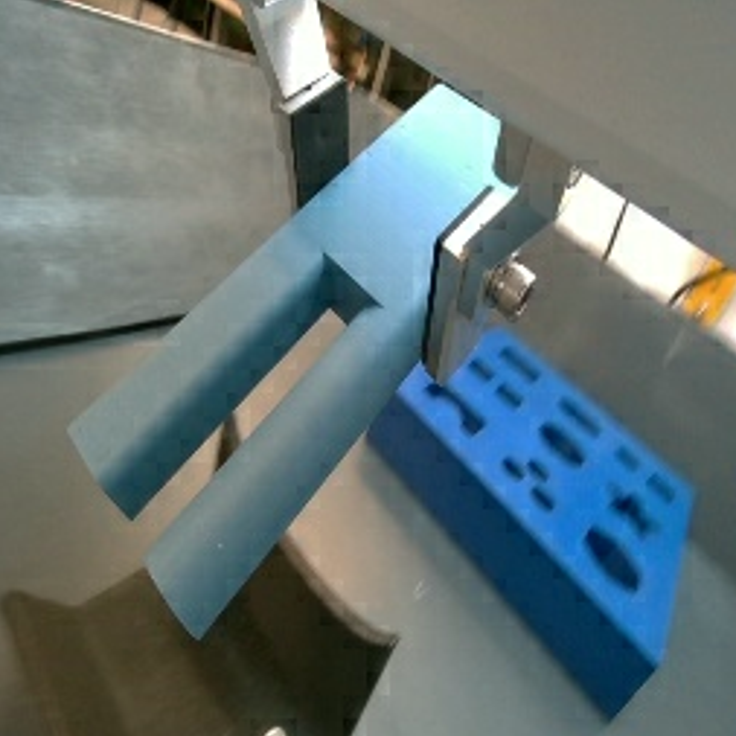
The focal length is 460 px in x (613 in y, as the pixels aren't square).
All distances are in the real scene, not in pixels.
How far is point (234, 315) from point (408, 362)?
0.227ft

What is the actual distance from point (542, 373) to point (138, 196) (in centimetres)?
41.8

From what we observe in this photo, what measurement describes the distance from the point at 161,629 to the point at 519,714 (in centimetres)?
21.0

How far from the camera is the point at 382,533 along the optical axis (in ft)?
1.079

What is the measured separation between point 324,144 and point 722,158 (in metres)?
0.160

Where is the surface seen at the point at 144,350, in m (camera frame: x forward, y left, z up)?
(0.360, 0.180, 0.011)

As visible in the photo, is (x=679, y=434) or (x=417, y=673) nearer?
(x=417, y=673)

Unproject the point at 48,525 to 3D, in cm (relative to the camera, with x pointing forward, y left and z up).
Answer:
(24.0, 17.4, -6.4)

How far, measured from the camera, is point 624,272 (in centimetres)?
51.2

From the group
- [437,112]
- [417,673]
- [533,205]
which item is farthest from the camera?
[417,673]

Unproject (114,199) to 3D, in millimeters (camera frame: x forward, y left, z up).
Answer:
(367, 209, 105)

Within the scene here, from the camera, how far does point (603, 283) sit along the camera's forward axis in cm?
52.1

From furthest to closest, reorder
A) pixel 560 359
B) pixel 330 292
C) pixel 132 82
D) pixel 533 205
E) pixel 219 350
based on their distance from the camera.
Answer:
pixel 560 359 > pixel 132 82 > pixel 330 292 > pixel 219 350 > pixel 533 205

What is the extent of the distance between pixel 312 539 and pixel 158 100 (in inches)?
12.98

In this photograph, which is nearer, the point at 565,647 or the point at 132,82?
the point at 565,647

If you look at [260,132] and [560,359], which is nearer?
[260,132]

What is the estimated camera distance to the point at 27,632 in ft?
0.570

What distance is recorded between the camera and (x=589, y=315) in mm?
528

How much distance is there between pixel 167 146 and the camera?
16.08 inches

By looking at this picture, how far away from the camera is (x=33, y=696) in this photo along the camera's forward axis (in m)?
0.161

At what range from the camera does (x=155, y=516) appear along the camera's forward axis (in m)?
0.268

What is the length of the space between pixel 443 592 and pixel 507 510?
62 millimetres

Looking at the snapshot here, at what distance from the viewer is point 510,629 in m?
0.315
